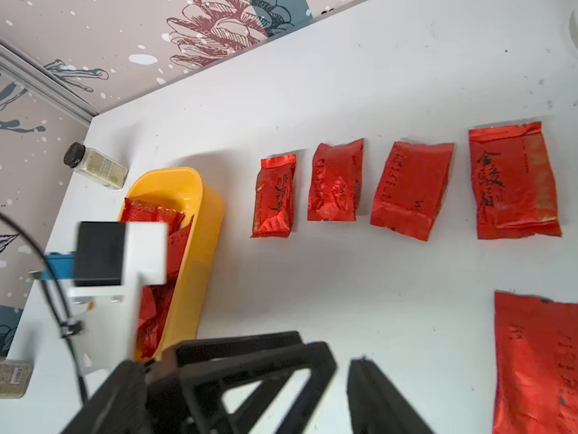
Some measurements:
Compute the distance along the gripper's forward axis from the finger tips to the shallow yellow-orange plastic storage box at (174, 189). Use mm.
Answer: The shallow yellow-orange plastic storage box at (174, 189): 400 millimetres.
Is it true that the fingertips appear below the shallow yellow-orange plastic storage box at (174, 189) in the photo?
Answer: Yes.
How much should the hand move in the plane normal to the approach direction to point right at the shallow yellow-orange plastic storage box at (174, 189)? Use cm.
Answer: The alignment correction needed for the shallow yellow-orange plastic storage box at (174, 189) in gripper coordinates is 10.6 centimetres to the left and 16.0 centimetres down.
